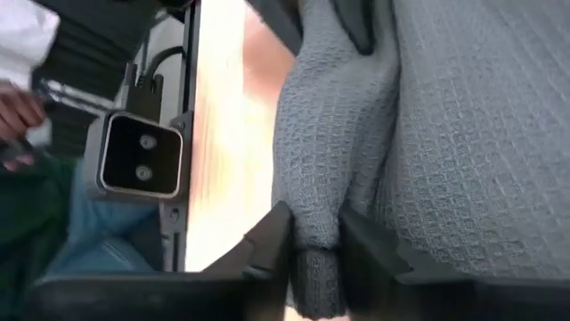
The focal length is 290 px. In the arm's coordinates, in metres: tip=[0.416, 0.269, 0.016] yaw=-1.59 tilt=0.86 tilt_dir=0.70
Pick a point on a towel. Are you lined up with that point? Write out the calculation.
Towel: at (463, 134)
Going straight down, the gripper lands at: (315, 211)
Error right in the picture ≈ 0.050 m
Error up in the picture ≈ 0.025 m
Picture right, in the arm's axes = (cos(yaw), sin(yaw)) = (cos(-1.59), sin(-1.59)) = (-0.019, -1.000)
Picture up, in the arm's axes = (-sin(yaw), cos(yaw)) = (1.000, -0.019)
Move = error right * picture right + error up * picture up = 0.050 * (-0.019, -1.000) + 0.025 * (1.000, -0.019) = (0.024, -0.050) m
Target = tip + move = (0.416, 0.269) + (0.024, -0.050) = (0.440, 0.219) m
Length of the move = sqrt(0.024^2 + (-0.050)^2) = 0.055 m
Lined up (within 0.02 m)? 0.055 >= 0.02, so no
